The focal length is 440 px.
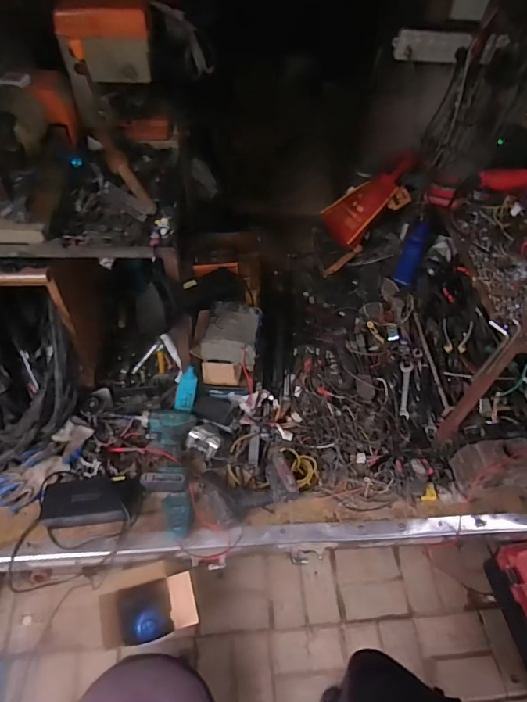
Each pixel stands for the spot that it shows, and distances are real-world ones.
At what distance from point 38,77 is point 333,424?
1.047m

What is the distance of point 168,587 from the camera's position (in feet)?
3.422

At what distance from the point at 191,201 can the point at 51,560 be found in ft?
3.337

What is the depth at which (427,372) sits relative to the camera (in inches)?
48.92

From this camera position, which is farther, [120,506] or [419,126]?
[419,126]

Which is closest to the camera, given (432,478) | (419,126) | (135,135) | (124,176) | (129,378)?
(124,176)

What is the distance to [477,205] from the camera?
1.042 m

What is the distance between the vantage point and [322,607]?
121.9 cm

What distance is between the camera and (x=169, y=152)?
101.6cm

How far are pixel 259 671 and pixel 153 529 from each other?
0.488 m

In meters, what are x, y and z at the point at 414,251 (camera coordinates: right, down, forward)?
(0.449, -0.297, 1.309)

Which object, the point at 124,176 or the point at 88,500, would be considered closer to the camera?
the point at 124,176

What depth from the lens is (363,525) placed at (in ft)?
3.486

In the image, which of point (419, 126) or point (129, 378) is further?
point (419, 126)

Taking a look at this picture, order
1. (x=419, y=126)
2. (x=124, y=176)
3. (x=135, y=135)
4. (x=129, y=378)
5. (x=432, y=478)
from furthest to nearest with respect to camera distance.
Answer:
(x=419, y=126)
(x=129, y=378)
(x=432, y=478)
(x=135, y=135)
(x=124, y=176)

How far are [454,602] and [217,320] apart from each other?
3.410ft

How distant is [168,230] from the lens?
0.885 meters

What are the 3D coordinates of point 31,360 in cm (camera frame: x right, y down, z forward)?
(-57.7, 2.4, 109.2)

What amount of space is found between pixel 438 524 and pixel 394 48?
1314mm

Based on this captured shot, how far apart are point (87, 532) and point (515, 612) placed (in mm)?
1128

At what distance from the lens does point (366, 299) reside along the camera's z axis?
1.410 m

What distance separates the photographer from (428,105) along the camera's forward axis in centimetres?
134.9

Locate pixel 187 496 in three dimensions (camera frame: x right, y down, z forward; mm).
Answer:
(-180, 343, 1037)
